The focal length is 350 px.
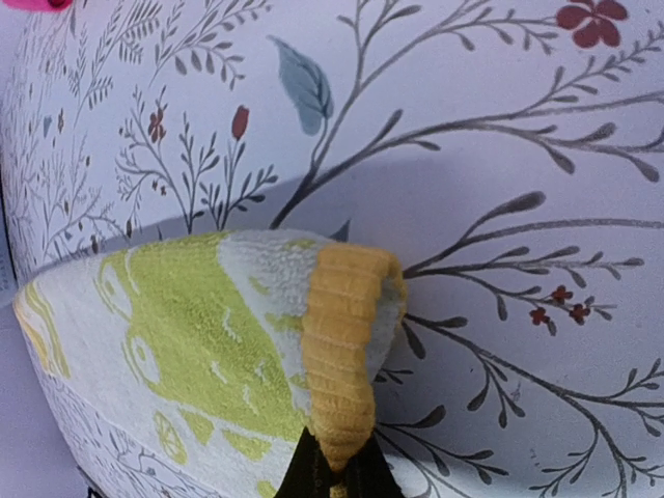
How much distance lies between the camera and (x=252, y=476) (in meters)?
0.118

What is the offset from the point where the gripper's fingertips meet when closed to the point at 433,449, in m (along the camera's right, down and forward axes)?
(0.025, 0.002, -0.011)

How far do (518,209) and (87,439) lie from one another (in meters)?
0.526

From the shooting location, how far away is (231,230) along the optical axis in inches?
3.81

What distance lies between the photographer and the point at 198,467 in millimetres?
143

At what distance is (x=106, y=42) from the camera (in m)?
0.135

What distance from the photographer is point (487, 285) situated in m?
0.069

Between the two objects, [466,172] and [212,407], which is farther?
[212,407]

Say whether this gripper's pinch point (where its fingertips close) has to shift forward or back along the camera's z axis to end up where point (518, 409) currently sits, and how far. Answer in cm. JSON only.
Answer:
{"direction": "back", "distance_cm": 2.5}

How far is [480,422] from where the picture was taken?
74 millimetres

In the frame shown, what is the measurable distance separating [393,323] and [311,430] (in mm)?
34

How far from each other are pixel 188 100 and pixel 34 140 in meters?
0.260

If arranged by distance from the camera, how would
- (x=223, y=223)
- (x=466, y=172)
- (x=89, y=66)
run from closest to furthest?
(x=466, y=172) → (x=223, y=223) → (x=89, y=66)

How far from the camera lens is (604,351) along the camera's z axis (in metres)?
0.057

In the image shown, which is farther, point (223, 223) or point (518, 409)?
point (223, 223)

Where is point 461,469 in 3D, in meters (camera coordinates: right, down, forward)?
(0.034, 0.060, 0.079)

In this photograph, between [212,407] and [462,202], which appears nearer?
[462,202]

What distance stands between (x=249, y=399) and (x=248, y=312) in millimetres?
35

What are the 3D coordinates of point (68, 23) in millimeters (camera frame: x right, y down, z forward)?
(-189, -160, 168)

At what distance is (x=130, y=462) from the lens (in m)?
0.239

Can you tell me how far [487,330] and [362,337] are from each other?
0.092 feet

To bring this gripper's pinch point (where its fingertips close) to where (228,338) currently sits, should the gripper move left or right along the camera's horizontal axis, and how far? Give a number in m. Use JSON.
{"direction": "left", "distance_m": 0.033}

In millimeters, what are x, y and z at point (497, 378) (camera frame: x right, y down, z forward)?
(37, 30, 70)

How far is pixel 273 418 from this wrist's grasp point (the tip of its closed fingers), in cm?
2.2

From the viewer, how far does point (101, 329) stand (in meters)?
0.170

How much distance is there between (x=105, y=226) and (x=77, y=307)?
0.075 m

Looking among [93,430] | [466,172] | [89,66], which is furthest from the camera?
[93,430]
